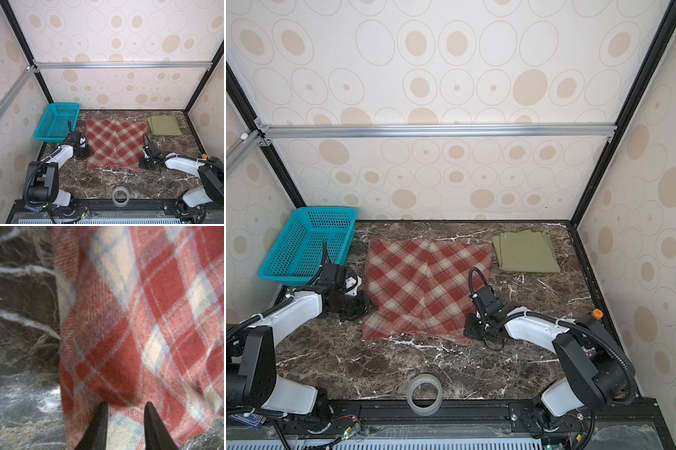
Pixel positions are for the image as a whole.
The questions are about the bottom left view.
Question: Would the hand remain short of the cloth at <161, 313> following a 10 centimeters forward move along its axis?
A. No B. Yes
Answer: A.

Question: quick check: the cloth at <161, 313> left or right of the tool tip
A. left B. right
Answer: B.

